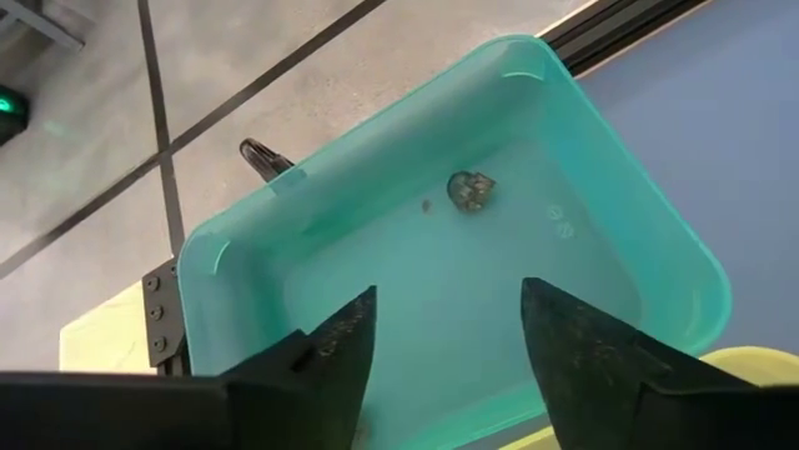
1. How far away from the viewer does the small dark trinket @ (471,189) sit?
20.0 centimetres
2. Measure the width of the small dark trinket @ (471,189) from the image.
2.2 centimetres
